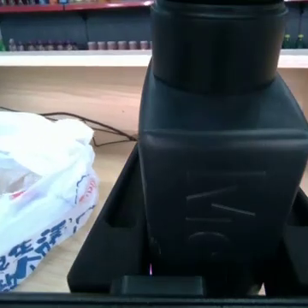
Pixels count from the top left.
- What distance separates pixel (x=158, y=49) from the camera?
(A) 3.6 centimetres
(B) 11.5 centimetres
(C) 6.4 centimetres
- C
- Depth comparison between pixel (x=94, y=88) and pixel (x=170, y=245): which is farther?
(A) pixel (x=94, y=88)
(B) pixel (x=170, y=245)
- A
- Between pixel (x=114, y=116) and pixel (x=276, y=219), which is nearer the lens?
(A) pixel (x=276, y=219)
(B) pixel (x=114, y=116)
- A
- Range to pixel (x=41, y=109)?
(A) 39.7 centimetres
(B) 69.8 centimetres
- B
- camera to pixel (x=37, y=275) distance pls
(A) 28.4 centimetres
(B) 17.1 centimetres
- A
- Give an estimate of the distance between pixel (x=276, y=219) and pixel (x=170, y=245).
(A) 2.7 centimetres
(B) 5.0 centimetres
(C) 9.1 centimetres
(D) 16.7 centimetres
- A
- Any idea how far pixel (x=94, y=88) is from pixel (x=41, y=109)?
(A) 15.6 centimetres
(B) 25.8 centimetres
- A
